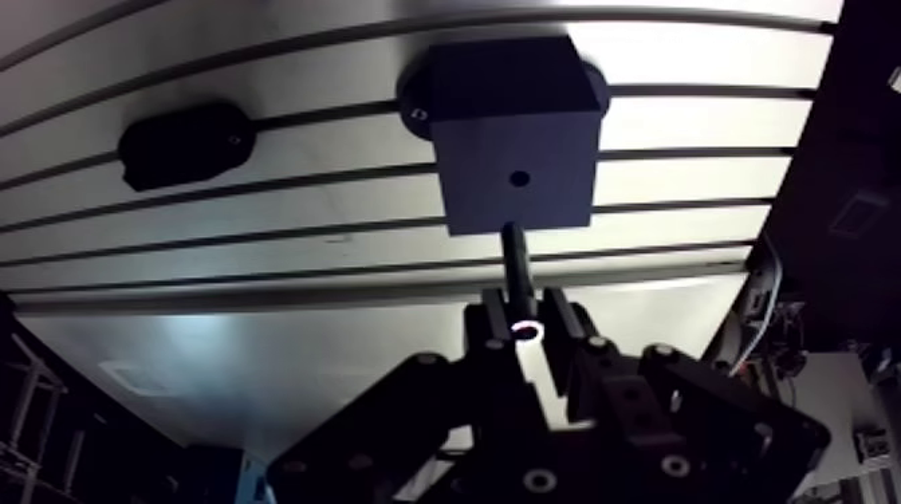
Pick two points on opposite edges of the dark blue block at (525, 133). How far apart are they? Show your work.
True size ~ 7.4 cm
Opposite edges: (431, 140), (599, 128)
Apparent size = sqrt((599 - 431)**2 + (140 - 128)**2) = 168 px
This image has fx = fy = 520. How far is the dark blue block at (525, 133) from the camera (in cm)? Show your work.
Distance = focal length * true size / apparent size = 520 * 7.4 / 168 = 22.9 cm
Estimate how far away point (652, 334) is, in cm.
45.8
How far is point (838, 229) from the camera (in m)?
1.723
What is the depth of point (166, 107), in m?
0.284
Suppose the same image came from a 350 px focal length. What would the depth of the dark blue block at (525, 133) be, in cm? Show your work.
Distance = focal length * true size / apparent size = 350 * 7.4 / 168 = 15.4 cm
